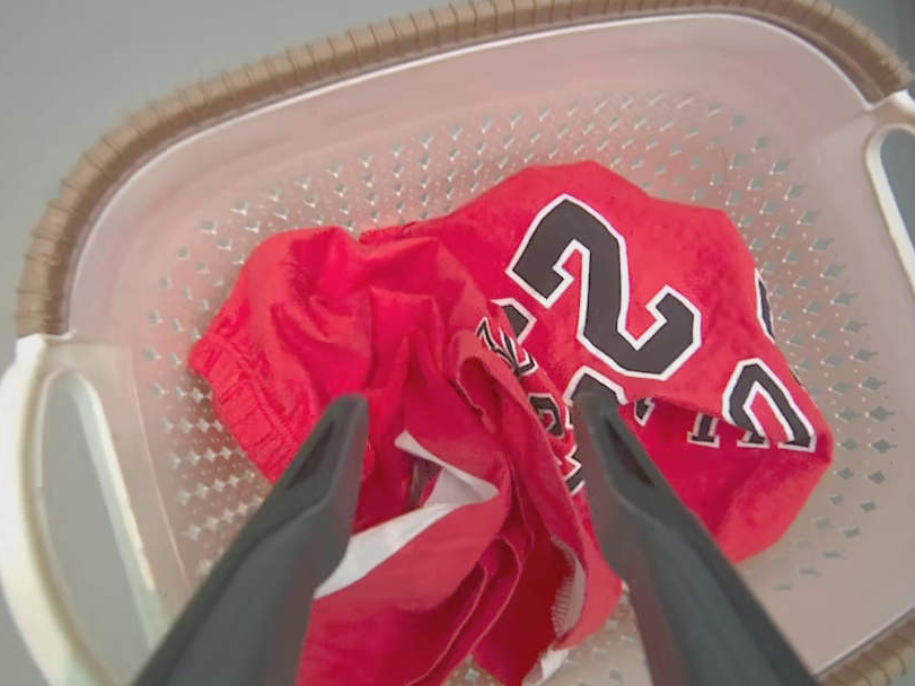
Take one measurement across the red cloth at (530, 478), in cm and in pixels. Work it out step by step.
True size ≈ 15.6 cm
Opposite edges: (459, 209), (574, 643)
Size in the image = √((574 - 459)² + (643 - 209)²) = 449 px
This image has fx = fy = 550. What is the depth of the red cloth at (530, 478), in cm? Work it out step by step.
Depth = focal length × true size / size in the image = 550 × 15.6 / 449 = 19.1 cm
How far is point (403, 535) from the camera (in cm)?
14.9
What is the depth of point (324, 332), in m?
0.183
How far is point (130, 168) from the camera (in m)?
0.153
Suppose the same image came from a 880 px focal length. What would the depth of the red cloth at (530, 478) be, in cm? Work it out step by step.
Depth = focal length × true size / size in the image = 880 × 15.6 / 449 = 30.6 cm
